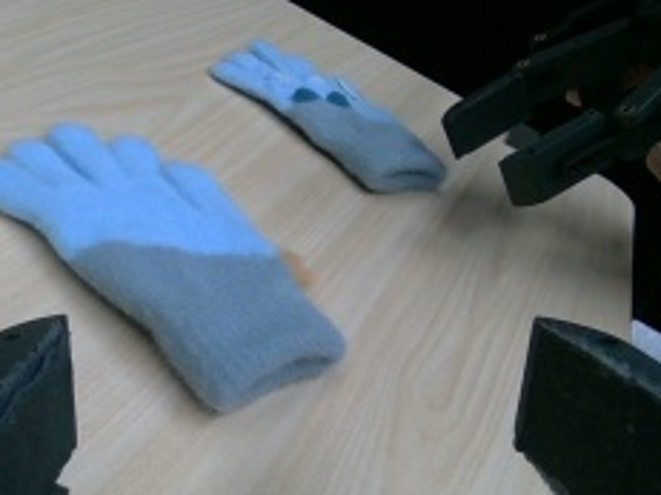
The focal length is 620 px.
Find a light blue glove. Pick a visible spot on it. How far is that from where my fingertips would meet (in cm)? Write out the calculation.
Where the fingertips would meet: pixel (296, 356), depth ≈ 11.4 cm
Light blue glove: pixel (347, 124), depth ≈ 30.8 cm
Ahead = object depth - fingertip depth = 30.8 - 11.4 = 19.4 cm
Right of the fingertips ≈ 4.2 cm
Down from the fingertips ≈ -10.2 cm
Total distance = √(ahead² + right² + down²) = √(19.4² + 4.2² + (-10.2)²) = 22.3 cm
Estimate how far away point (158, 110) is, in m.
0.284
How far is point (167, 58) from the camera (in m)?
0.324
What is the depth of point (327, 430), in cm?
18.6
